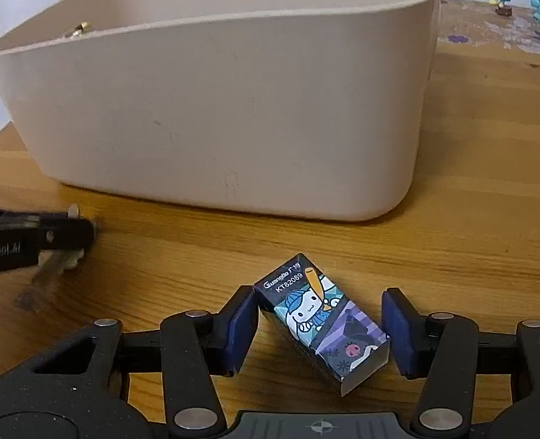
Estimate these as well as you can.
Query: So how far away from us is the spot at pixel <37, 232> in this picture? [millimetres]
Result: Estimated at 177 millimetres.
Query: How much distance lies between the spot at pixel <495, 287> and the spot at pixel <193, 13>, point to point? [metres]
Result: I get 0.332 metres.
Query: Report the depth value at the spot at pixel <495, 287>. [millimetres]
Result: It's about 174 millimetres away.
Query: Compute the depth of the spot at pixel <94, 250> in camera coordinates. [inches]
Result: It's 9.5 inches away.
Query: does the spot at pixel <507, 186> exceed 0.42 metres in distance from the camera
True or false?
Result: false
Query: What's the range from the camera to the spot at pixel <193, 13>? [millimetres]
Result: I'd say 344 millimetres.
